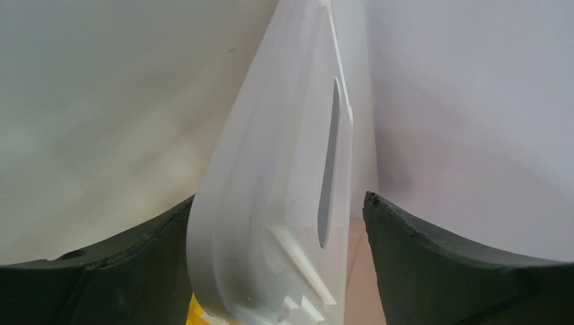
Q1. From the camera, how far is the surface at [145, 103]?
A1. Somewhere near 17.0 cm.

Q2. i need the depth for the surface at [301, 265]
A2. Its depth is about 15.2 cm.

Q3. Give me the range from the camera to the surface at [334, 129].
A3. 26.6 cm from the camera.

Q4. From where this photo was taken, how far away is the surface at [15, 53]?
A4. I'd say 12.0 cm.

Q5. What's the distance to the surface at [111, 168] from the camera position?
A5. The surface at [111, 168] sits about 16.1 cm away.

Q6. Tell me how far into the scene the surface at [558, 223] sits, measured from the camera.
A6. Approximately 51.6 cm.

